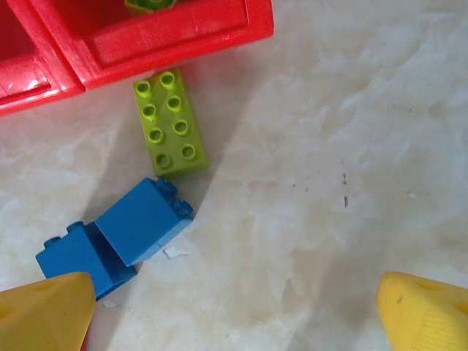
Does the blue lego at [83, 250] need to be pushed right or left to be horizontally centred in the photo?
right
Keeping the yellow-green lego at [172, 137] where it is, which way must the blue lego at [83, 250] be moved to reach it, right or left?
right
In the robot's view, is the yellow-green lego at [172, 137] wider than 70 mm? Return a boolean.
false
If the blue lego at [83, 250] were slid to the yellow-green lego at [172, 137], which way would it move in the image, down or up?
up
